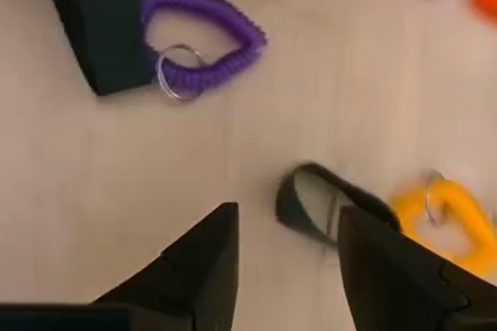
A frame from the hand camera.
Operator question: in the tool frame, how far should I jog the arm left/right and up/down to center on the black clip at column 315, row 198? 18 mm right; 23 mm down
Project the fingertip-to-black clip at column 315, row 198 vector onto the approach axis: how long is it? 60 mm
